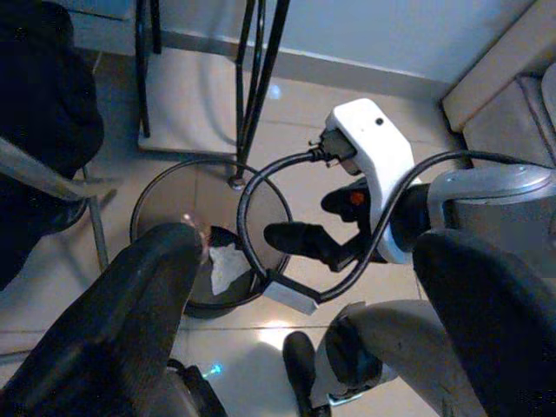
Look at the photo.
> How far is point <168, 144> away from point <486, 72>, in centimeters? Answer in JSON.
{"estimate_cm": 85.9}
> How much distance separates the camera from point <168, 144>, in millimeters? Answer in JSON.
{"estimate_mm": 763}
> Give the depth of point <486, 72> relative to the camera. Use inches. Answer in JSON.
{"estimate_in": 37.7}
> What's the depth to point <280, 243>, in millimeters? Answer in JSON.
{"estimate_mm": 273}
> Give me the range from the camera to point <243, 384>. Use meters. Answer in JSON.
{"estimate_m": 0.672}
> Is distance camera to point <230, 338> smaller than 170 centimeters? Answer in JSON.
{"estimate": true}
